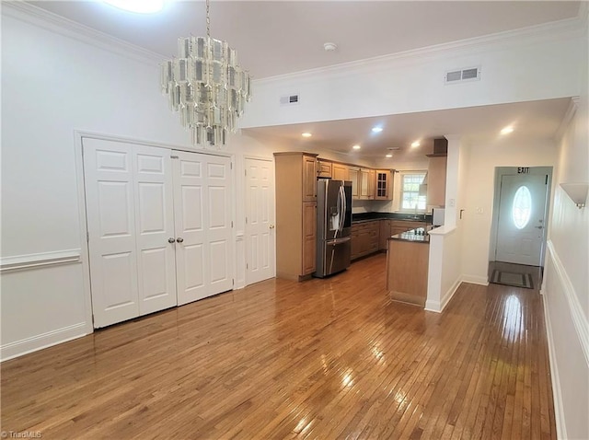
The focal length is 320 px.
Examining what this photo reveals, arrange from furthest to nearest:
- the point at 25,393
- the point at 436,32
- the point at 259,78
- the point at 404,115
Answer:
1. the point at 259,78
2. the point at 404,115
3. the point at 436,32
4. the point at 25,393

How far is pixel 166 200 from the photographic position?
3.97 m

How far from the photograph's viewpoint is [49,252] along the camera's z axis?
3.02 m

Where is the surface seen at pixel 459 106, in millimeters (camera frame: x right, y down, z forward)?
(1666, -1146, 3223)

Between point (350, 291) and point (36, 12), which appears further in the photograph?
point (350, 291)

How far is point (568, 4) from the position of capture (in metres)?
2.45

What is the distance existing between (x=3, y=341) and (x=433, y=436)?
3537 mm

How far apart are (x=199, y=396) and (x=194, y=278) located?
217 cm

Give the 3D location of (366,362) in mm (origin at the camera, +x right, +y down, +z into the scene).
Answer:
(651, 1281, 2879)

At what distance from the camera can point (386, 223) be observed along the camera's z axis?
8.16 meters

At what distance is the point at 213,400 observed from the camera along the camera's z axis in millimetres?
2346

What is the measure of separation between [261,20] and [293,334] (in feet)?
10.0

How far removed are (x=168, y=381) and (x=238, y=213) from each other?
276 centimetres

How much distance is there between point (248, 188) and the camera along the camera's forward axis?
511cm

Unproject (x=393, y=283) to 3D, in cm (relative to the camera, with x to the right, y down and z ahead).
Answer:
(141, 90, 455)

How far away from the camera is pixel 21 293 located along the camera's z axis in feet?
9.48

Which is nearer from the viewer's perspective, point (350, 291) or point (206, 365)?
point (206, 365)

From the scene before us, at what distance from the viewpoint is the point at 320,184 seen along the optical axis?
18.4ft

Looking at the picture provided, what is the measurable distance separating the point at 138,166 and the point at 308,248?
301 cm

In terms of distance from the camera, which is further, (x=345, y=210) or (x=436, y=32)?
(x=345, y=210)

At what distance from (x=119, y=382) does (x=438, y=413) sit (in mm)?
2428

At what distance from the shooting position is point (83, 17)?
114 inches

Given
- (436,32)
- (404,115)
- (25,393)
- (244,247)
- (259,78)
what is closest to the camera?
(25,393)
